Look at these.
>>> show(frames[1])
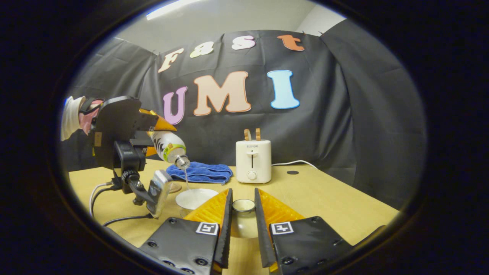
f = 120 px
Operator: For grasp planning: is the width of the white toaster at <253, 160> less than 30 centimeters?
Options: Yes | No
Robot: Yes
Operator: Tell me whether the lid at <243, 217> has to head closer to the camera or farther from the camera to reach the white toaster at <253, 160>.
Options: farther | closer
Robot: farther
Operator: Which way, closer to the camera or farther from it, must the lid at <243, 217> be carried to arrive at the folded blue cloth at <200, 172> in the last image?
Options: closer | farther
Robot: farther
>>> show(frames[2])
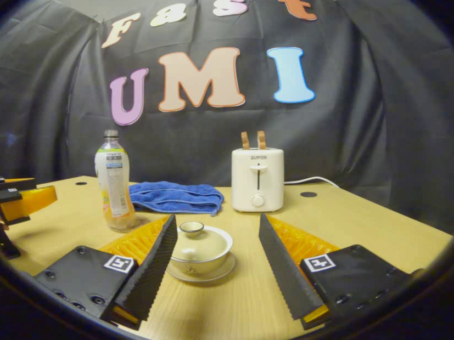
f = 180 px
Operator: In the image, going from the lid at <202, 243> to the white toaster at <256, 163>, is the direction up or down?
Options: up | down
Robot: up
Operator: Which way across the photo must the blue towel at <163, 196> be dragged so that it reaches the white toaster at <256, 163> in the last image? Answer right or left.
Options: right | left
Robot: right
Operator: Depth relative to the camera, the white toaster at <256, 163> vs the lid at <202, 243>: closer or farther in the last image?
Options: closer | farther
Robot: farther
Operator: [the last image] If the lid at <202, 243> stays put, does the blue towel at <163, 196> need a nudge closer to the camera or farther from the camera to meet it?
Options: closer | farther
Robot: closer
